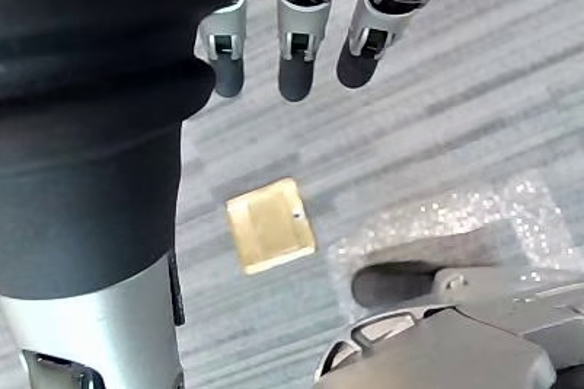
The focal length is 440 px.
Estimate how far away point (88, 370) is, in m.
0.082
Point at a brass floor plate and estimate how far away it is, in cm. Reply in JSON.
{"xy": [270, 223], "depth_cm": 63.8}
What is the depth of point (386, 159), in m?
0.612
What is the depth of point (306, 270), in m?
0.617
